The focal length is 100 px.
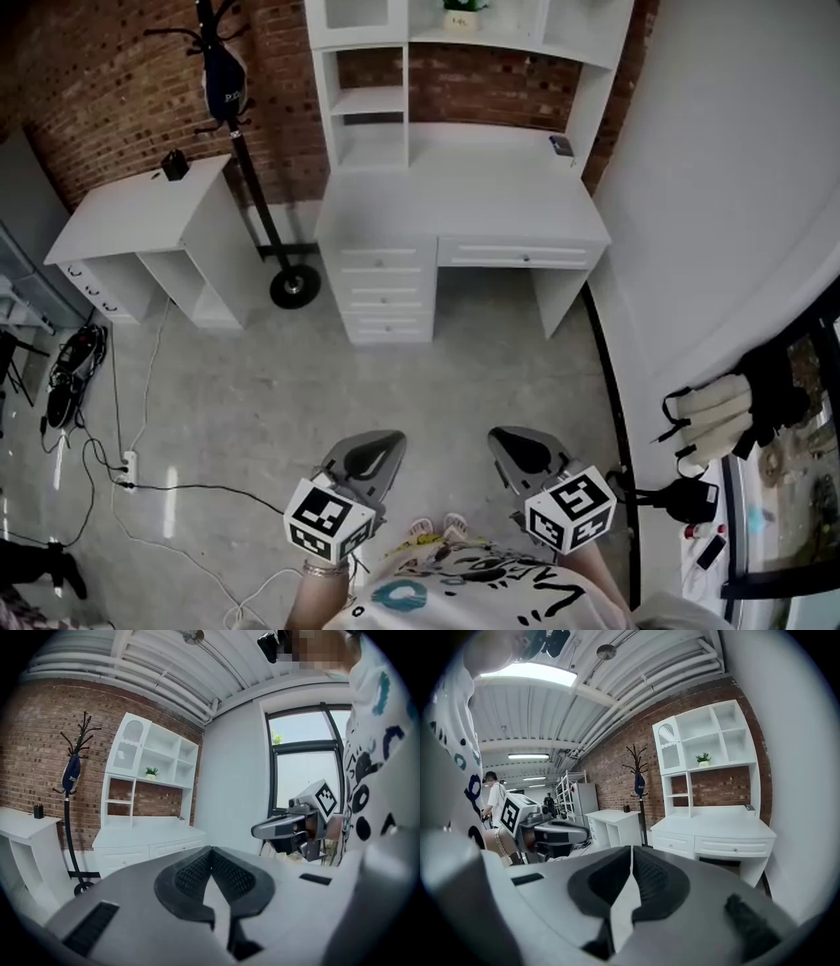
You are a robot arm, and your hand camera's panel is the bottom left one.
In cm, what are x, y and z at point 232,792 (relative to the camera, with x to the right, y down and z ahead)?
(30.4, -6.6, 127.6)

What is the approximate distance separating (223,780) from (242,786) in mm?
326

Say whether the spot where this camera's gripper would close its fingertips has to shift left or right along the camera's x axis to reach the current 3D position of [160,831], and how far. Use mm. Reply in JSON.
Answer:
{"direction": "left", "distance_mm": 503}

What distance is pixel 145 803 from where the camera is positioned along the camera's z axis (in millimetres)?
1176

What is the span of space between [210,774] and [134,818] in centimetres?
125.4

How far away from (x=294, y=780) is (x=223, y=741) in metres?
1.175

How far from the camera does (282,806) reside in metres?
1.069

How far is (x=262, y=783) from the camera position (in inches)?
40.27

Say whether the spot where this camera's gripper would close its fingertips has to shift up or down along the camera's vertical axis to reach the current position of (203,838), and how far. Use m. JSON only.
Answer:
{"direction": "down", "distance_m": 0.400}

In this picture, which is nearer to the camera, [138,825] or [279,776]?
[138,825]

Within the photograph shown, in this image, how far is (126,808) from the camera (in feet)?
3.273

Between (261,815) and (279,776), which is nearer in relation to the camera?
(261,815)

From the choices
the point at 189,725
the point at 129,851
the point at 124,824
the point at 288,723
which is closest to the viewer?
the point at 129,851

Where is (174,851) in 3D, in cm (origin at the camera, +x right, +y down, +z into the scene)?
(-30.8, 49.0, 79.5)

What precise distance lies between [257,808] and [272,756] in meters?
0.737

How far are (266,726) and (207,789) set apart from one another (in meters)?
1.364

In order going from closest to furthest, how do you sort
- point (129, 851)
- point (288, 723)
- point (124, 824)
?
point (129, 851) → point (124, 824) → point (288, 723)

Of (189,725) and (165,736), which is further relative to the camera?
(189,725)

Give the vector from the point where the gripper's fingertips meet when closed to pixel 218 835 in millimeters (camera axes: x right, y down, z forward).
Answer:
(117, 496, 1253)

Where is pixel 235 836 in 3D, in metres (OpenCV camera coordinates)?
(0.326, 0.502, 1.183)

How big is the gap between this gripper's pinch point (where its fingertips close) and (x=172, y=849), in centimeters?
85.2

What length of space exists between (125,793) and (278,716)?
2432 millimetres

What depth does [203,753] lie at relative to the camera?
1777 millimetres

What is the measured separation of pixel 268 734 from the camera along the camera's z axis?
1.175 m

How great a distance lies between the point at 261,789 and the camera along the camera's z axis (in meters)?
1.023

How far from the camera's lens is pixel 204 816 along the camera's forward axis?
1575 millimetres

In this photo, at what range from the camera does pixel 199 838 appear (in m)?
1.013
